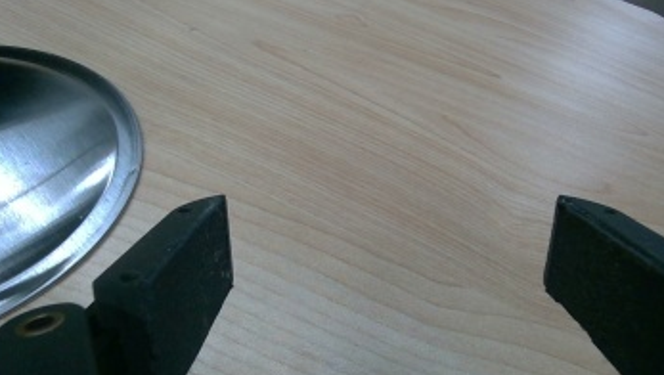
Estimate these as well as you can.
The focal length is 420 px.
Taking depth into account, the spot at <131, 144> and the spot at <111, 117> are 1.8 cm apart.
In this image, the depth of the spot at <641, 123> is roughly 24.6 cm.
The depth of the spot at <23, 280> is 14.1 cm.
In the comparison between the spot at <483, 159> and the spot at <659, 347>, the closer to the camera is the spot at <659, 347>.
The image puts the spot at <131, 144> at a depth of 17.9 cm.
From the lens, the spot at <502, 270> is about 16.9 cm away.
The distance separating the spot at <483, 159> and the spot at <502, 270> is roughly 6.2 cm.
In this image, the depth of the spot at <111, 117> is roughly 18.6 cm.
